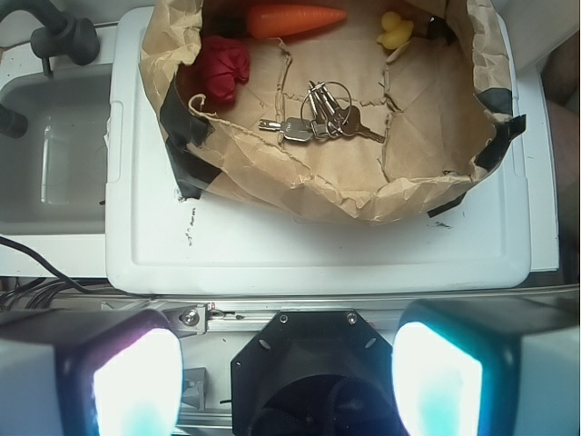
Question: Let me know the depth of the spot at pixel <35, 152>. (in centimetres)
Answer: 30.5 cm.

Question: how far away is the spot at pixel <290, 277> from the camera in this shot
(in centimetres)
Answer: 27.9 cm.

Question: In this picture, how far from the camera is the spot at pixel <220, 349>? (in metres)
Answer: 0.277 m.

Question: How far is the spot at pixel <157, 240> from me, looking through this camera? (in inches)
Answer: 11.2 in.

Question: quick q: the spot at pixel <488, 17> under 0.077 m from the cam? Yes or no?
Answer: No.

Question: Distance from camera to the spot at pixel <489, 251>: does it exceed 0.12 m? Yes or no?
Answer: Yes.

